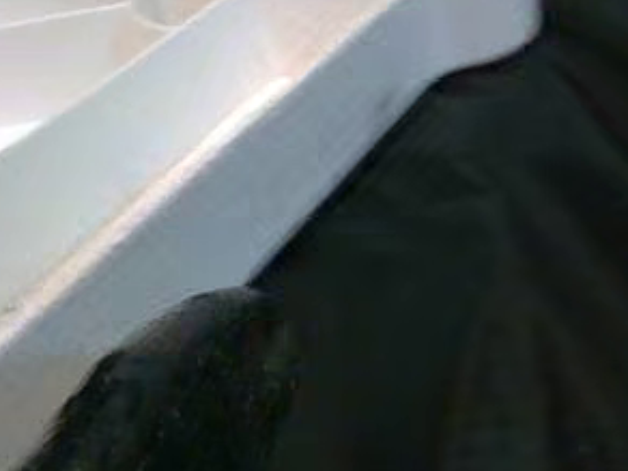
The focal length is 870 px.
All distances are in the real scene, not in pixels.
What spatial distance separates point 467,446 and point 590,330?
0.101ft

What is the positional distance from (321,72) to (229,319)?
0.323 feet

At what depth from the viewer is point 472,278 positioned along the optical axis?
16.2cm

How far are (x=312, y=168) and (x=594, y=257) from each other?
6.2 cm

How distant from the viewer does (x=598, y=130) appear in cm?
19.8

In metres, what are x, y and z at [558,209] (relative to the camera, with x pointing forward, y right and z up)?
(0.173, 0.050, 0.005)

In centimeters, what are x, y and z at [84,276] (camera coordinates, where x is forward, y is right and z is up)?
(13.8, -3.3, -0.6)

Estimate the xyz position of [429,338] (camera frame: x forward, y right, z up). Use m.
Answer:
(0.152, 0.020, -0.018)

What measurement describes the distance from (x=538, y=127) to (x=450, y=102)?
2.6 centimetres

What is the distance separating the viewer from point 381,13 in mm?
195

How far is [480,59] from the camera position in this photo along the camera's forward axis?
0.222 metres

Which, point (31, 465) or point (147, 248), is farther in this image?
point (147, 248)

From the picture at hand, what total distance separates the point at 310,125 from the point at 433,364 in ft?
0.197

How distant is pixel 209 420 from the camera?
81mm

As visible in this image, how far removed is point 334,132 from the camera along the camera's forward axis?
0.619ft

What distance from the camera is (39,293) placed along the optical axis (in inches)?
5.45

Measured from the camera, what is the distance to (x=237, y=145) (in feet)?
0.557

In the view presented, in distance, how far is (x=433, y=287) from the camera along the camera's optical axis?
16.4cm

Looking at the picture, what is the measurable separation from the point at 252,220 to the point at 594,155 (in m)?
0.077

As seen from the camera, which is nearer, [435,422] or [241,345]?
[241,345]

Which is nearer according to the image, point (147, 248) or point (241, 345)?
point (241, 345)
